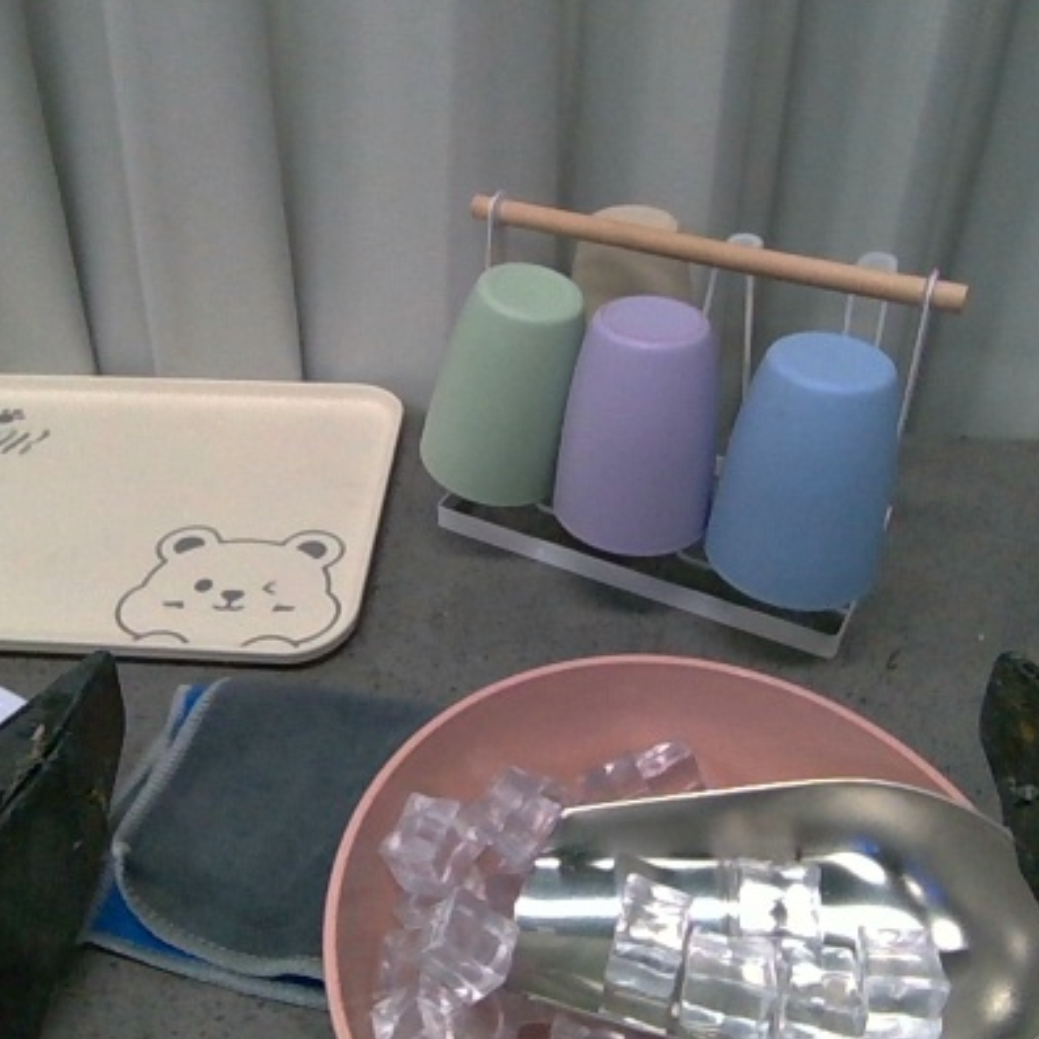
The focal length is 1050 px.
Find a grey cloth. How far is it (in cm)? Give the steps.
Pixel: (240, 806)
Endpoints: (193, 977), (301, 687)
Span in the image = sqrt((301 - 193)^2 + (977 - 687)^2) = 309 px
Physical span ≈ 12.8 cm
Distance from the camera = focal length * physical span / span in the image = 1050 * 12.8 / 309 = 43.5 cm
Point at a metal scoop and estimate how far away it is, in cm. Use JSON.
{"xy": [903, 854], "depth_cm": 29.6}
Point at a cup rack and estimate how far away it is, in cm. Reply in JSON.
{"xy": [683, 578], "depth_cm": 54.1}
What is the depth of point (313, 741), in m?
0.45
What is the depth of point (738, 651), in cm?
52.0
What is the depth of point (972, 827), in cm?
28.8
